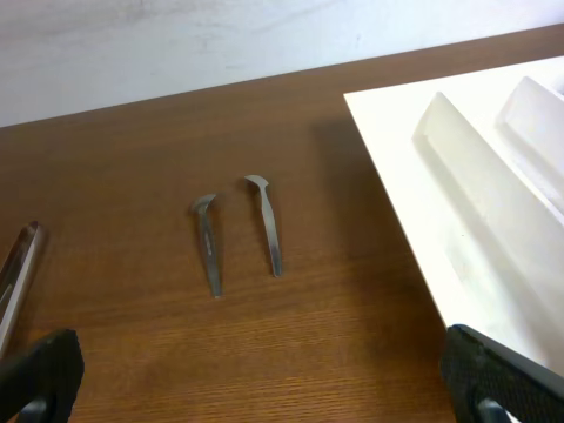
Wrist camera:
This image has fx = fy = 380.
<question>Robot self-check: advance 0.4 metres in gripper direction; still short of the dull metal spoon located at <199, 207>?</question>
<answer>No</answer>
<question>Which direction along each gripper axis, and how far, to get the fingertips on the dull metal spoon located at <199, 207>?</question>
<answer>Left: 0.064 metres / down: 0.089 metres / forward: 0.269 metres</answer>
